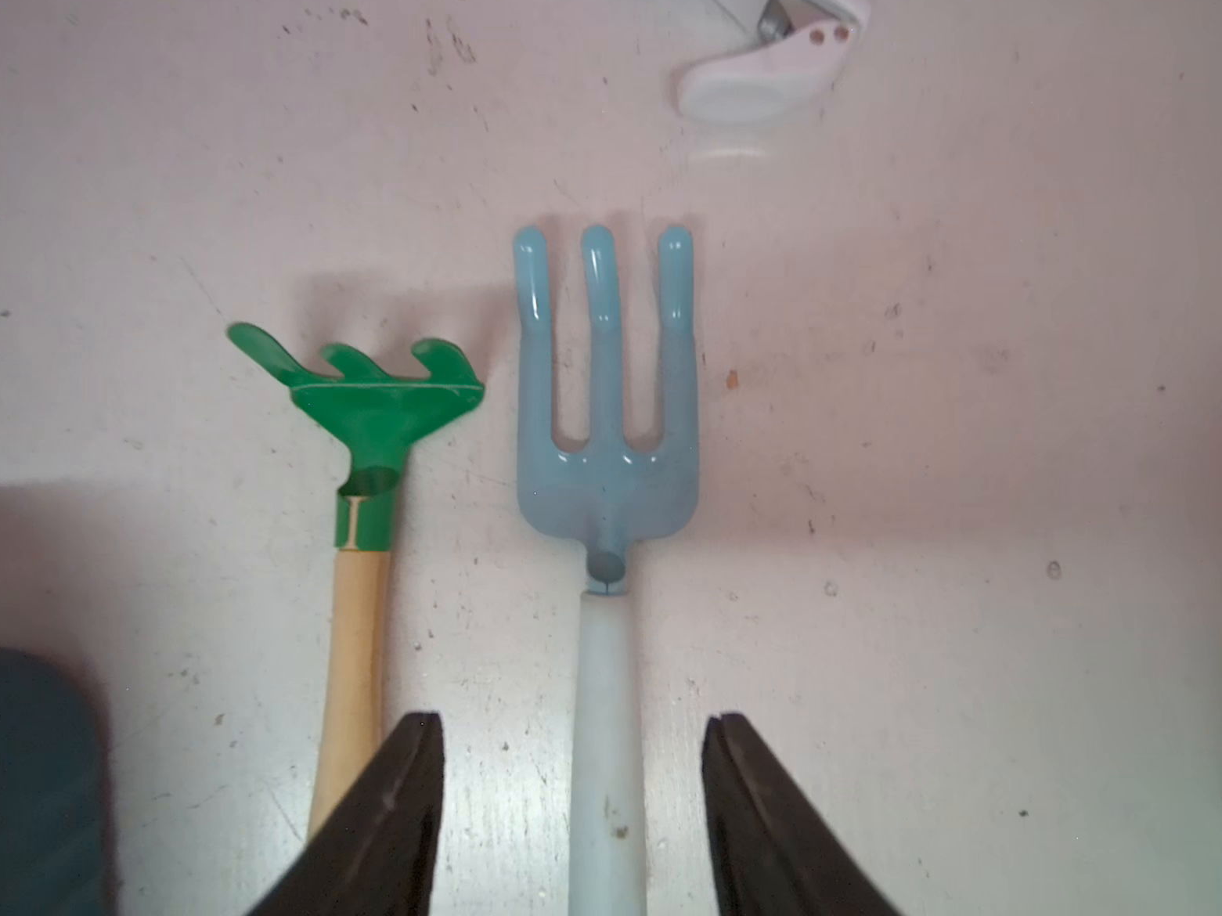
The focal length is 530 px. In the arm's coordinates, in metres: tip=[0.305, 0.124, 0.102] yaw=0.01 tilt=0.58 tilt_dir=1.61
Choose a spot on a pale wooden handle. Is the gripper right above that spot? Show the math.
Pale wooden handle: pixel (360, 581)
Where the gripper would land: (595, 641)
Error right in the picture ≈ -0.076 m
Error up in the picture ≈ 0.018 m
Picture right, in the arm's axes = (cos(yaw), sin(yaw)) = (cos(0.01), sin(0.01)) = (1.000, 0.010)
Picture up, in the arm's axes = (-sin(yaw), cos(yaw)) = (-0.010, 1.000)
Move = error right × picture right + error up × picture up = -0.076 × (1.000, 0.010) + 0.018 × (-0.010, 1.000) = (-0.076, 0.017) m
Target = tip + move = (0.305, 0.124) + (-0.076, 0.017) = (0.229, 0.141) m
Distance to move = √((-0.076)² + 0.017²) = 0.078 m
Lined up (within 0.02 m)? 0.078 ≥ 0.02, so no
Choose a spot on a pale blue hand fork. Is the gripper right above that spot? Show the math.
Pale blue hand fork: pixel (605, 496)
Where the gripper would land: (595, 641)
Error right in the picture ≈ 0.003 m
Error up in the picture ≈ 0.044 m
Picture right, in the arm's axes = (cos(yaw), sin(yaw)) = (cos(0.01), sin(0.01)) = (1.000, 0.010)
Picture up, in the arm's axes = (-sin(yaw), cos(yaw)) = (-0.010, 1.000)
Move = error right × picture right + error up × picture up = 0.003 × (1.000, 0.010) + 0.044 × (-0.010, 1.000) = (0.003, 0.044) m
Target = tip + move = (0.305, 0.124) + (0.003, 0.044) = (0.308, 0.168) m
Distance to move = √(0.003² + 0.044²) = 0.044 m
Lined up (within 0.02 m)? 0.044 ≥ 0.02, so no
